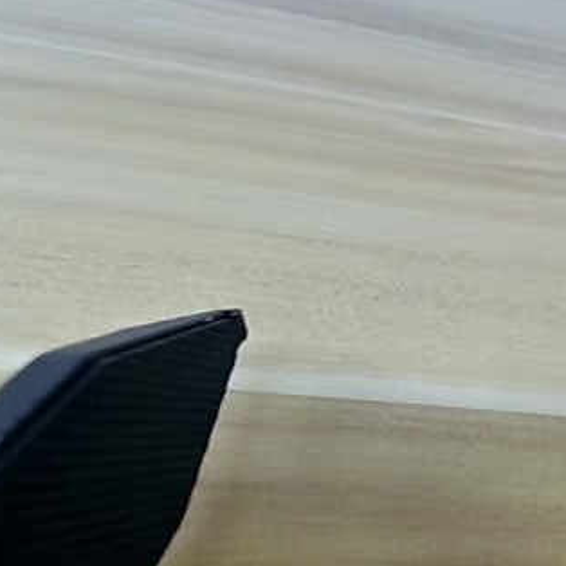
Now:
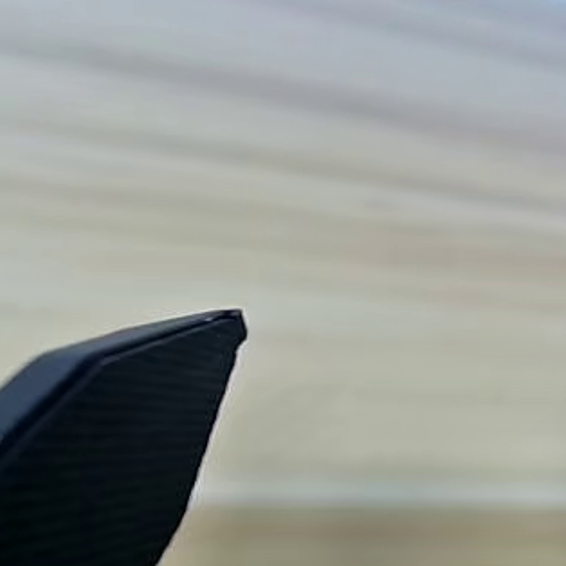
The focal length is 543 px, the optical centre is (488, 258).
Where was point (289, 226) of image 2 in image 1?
[353, 140]
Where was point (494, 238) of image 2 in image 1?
[564, 161]
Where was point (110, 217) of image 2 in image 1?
[176, 125]
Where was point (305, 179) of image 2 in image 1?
[367, 95]
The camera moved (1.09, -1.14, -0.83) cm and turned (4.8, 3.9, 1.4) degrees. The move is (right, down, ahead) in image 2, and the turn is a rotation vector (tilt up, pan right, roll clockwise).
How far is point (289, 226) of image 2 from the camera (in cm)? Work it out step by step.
Same point in image 1: (353, 140)
Lens distortion: small
Without the rotation = (353, 140) rotated by (-4.8, -3.9, -1.4) degrees = (313, 189)
Parallax in y = 189 - 226 = -37 px
Pixels from centre = 189 - 258 = -69 px
Depth = (focal length × move down - pixels from centre × move ahead) / parallax = (543 × (-1.14) - (-69) × (-0.83)) / (-37) = (-619.02 - 57.27) / (-37) = -676.29 / (-37) = 18.3 cm
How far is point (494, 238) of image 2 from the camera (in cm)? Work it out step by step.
Same point in image 1: (564, 161)
Lens distortion: small
Without the rotation = (564, 161) rotated by (-4.8, -3.9, -1.4) degrees = (524, 207)
Parallax in y = 207 - 238 = -31 px
Pixels from centre = 207 - 258 = -51 px
Depth = (focal length × move down - pixels from centre × move ahead) / parallax = (543 × (-1.14) - (-51) × (-0.83)) / (-31) = (-619.02 - 42.33) / (-31) = -661.35 / (-31) = 21.3 cm
